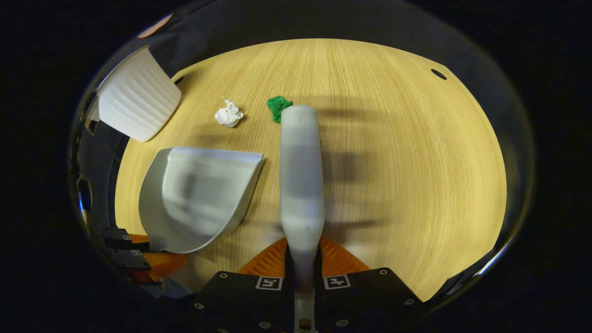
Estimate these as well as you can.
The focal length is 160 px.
the camera and the spot at 415,169 more than 37 centimetres apart?
Answer: no
What's the distance to the spot at 253,219 from the camera position? Tell me briefly.
Answer: 16 centimetres or so.
What is the distance between the camera and the spot at 347,142? Tell me briefly.
Answer: 17 centimetres from the camera.
Depth of the spot at 217,99 from the viewer? Tell me briefly.
Answer: Close to 23 centimetres.
Depth to the spot at 211,77, please. Tell me briefly.
Answer: Close to 28 centimetres.
How far is the spot at 398,268 from where the picture was taken? Tell me briefly.
Answer: Close to 12 centimetres.
